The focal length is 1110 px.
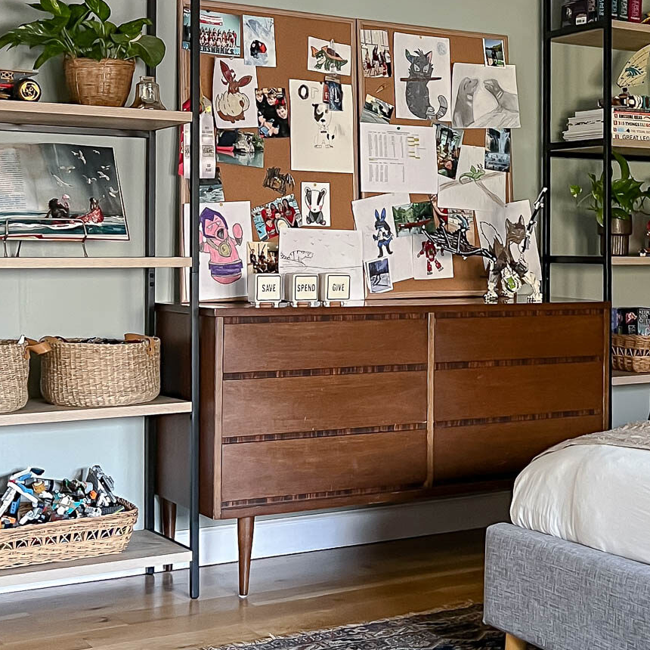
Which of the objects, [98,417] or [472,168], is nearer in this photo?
[98,417]

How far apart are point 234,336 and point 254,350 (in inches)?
2.9

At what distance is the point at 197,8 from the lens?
10.2 ft

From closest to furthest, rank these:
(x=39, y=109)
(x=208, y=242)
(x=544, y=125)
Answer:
(x=39, y=109)
(x=208, y=242)
(x=544, y=125)

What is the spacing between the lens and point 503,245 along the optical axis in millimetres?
3867

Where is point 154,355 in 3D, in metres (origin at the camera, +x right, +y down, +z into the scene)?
(-0.49, 0.09, 3.17)

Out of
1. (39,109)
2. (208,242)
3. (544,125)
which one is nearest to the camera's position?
(39,109)

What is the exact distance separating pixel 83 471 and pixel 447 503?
1349mm

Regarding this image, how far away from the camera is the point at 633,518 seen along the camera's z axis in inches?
88.9

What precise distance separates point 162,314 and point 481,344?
1.00 metres

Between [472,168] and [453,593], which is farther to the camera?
[472,168]

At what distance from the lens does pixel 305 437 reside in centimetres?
323

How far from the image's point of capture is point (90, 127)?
10.8 feet

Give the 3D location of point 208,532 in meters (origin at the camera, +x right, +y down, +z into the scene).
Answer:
(-0.37, 0.65, 3.53)

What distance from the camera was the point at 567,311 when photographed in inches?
145

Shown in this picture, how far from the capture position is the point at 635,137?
4.06 m

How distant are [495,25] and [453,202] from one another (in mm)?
691

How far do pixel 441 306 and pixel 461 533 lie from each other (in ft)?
3.19

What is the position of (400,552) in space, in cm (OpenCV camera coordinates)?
(25, 76, 373)

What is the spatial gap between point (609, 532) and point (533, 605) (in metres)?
0.26

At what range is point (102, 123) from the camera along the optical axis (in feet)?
10.6

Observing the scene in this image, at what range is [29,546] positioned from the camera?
295 centimetres

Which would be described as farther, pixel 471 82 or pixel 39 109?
pixel 471 82
